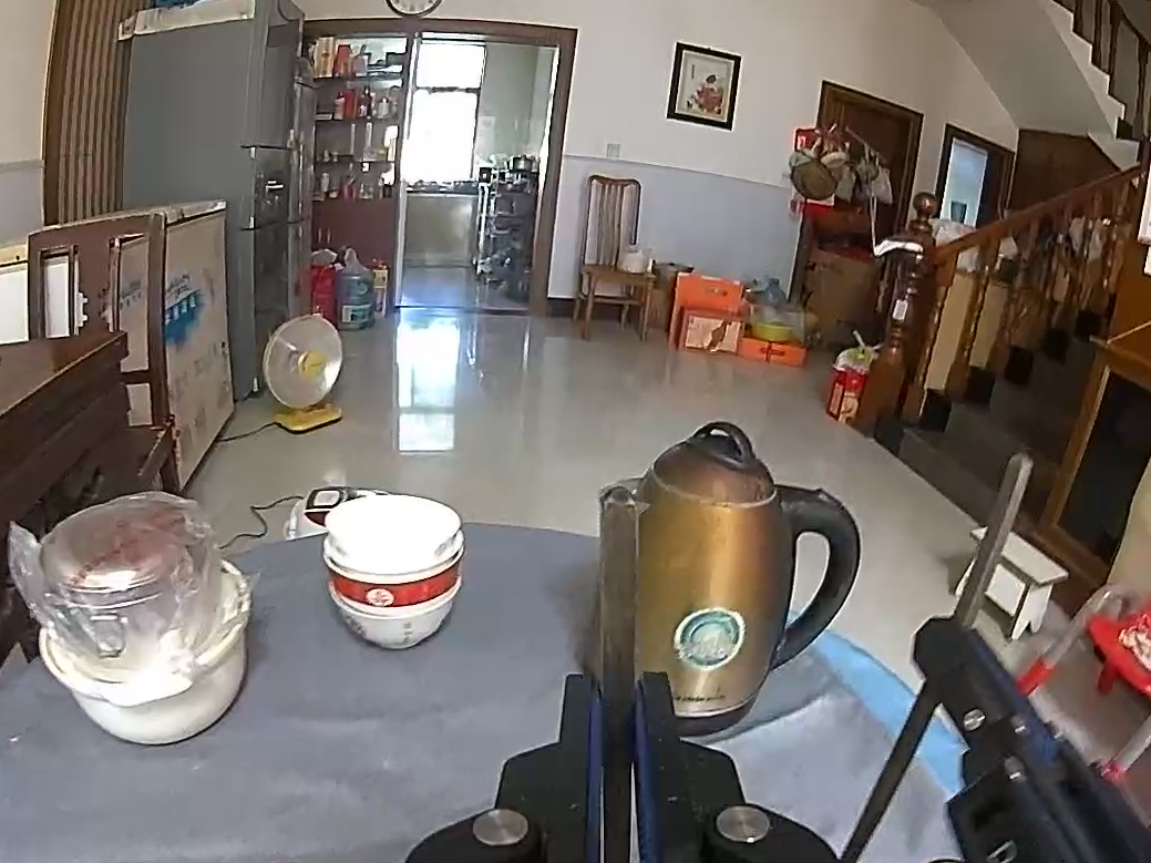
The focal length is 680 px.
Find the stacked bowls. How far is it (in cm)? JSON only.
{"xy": [394, 567], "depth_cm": 51.8}
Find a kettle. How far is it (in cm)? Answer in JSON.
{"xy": [721, 586], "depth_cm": 47.8}
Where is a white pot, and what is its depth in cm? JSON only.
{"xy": [145, 689], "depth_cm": 37.3}
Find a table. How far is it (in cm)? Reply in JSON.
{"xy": [341, 754], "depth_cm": 46.1}
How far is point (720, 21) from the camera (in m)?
3.737
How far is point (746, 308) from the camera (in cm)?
426.5
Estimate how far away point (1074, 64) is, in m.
3.193
